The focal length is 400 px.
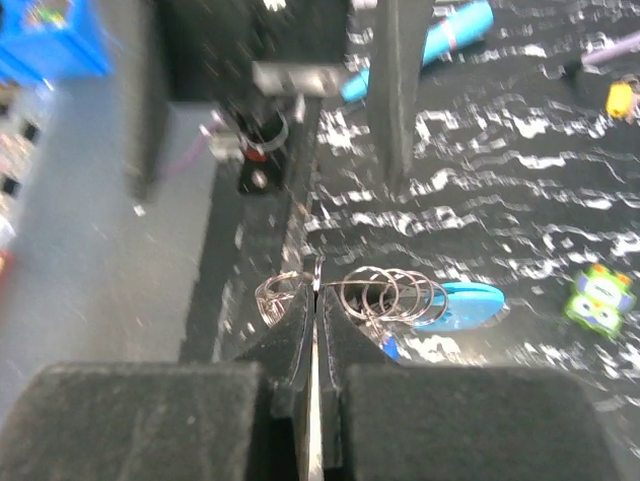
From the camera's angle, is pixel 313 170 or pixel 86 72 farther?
pixel 86 72

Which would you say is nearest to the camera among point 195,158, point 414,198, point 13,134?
point 414,198

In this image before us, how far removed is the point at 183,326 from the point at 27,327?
0.26m

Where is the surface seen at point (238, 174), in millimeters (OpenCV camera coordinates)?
(-122, -100, 601)

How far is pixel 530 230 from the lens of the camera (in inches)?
19.07

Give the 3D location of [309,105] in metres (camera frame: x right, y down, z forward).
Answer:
(-0.016, -0.209, 0.615)

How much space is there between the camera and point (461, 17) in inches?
21.93

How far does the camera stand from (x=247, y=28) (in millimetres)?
173

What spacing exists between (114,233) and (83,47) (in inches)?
13.07

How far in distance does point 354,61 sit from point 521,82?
0.25m

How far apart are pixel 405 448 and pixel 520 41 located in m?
0.68

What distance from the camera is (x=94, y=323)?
57.5cm

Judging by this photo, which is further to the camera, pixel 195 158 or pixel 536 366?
pixel 195 158

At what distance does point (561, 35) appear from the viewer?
1.835 feet

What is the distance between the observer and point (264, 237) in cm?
56.1

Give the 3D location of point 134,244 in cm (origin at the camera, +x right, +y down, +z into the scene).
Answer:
(-28.3, 0.5, 60.4)

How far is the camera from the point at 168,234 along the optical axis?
596mm

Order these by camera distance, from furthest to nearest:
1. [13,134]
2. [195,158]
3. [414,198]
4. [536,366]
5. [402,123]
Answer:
[13,134]
[195,158]
[414,198]
[536,366]
[402,123]

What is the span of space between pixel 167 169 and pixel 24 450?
65.8cm

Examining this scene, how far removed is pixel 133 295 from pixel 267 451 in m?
0.60

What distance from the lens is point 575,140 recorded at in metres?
0.51

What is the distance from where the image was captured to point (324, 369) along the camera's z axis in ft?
0.25
